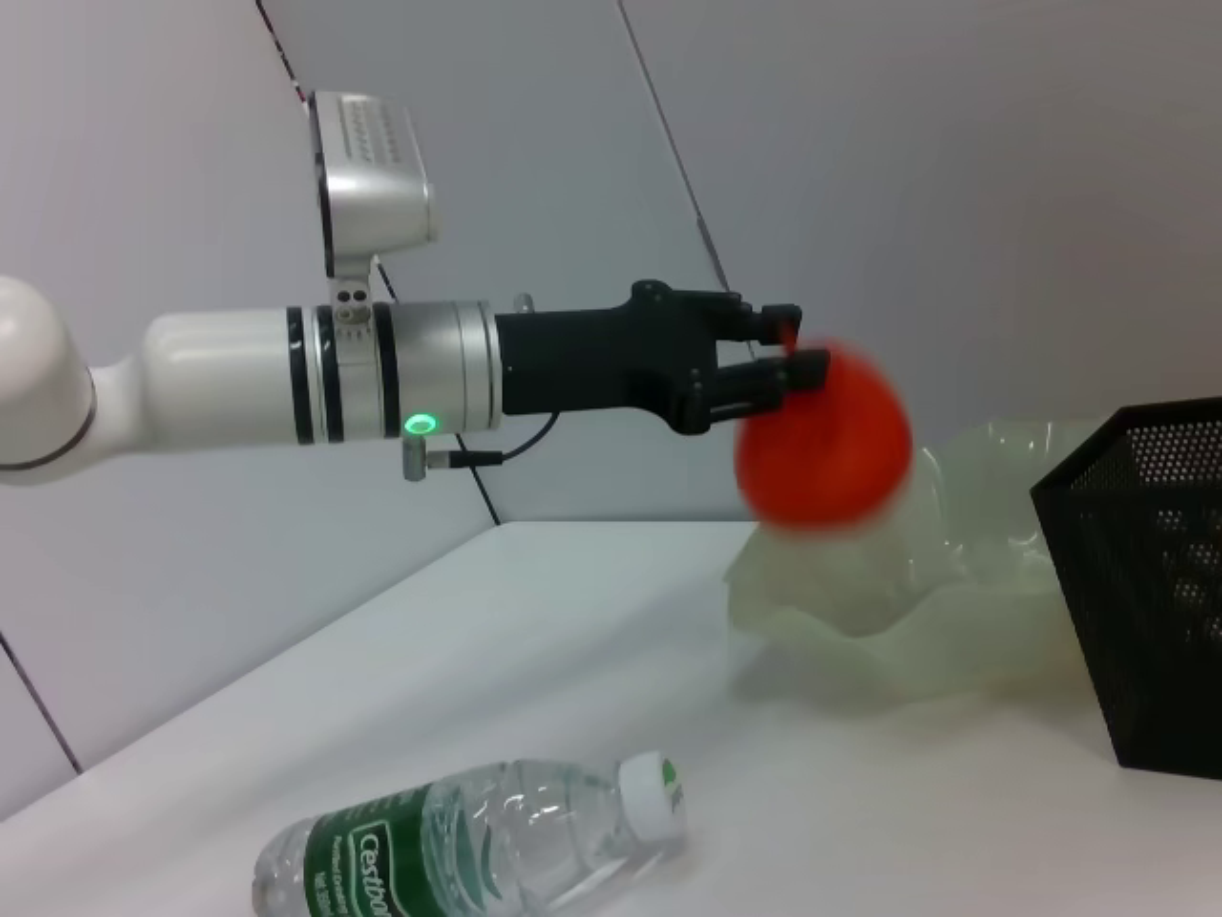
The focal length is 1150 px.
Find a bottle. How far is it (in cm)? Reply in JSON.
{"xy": [516, 839], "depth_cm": 44.9}
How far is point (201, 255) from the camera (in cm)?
93.7
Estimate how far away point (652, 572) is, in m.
0.806
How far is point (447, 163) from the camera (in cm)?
88.5
